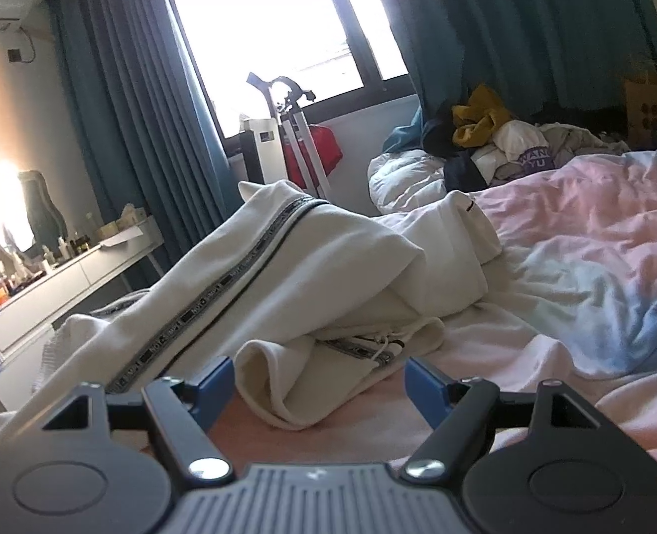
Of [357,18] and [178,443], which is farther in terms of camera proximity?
[357,18]

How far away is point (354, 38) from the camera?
1529 millimetres

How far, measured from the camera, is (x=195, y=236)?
5.979ft

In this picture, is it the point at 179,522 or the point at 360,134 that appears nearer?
the point at 179,522

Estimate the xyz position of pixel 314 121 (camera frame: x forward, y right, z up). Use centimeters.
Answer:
(164.3, -6.5, 68.0)

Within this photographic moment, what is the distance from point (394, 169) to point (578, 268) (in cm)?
94.6

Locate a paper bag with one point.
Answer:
(651, 105)

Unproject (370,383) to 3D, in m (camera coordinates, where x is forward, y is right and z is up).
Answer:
(0.298, 0.035, -0.097)

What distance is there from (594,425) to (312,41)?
1.913 m

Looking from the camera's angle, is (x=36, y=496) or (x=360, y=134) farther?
(x=360, y=134)

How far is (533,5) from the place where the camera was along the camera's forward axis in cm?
113.3

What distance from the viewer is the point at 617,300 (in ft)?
0.898

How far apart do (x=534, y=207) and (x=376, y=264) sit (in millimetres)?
326

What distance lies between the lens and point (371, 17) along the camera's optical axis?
4.844ft

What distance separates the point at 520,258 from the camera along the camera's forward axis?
15.64 inches

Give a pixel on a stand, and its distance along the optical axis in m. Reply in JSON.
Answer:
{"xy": [293, 130], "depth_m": 1.367}

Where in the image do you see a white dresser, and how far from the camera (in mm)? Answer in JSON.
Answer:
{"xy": [64, 285], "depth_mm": 1167}

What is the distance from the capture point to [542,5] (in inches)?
43.81

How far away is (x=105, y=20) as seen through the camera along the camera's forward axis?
142.8 centimetres

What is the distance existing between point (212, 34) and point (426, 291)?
6.263 ft
